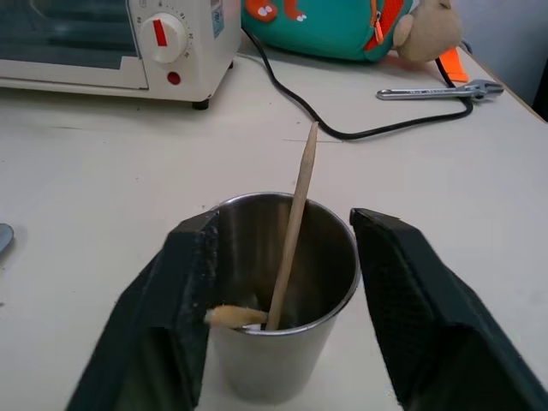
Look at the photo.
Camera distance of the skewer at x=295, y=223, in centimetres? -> Looking through the camera, the skewer at x=295, y=223 is about 12.8 centimetres away.
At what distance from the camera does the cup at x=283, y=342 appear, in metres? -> Looking through the camera, the cup at x=283, y=342 is about 0.101 metres away.
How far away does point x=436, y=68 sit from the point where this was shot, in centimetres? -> The distance from the camera to point x=436, y=68 is 46.1 centimetres.
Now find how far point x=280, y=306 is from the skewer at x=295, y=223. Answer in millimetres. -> A straight line from the skewer at x=295, y=223 to point x=280, y=306 would be 36 millimetres long.
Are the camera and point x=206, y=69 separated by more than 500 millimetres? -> No
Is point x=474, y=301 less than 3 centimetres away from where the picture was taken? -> No
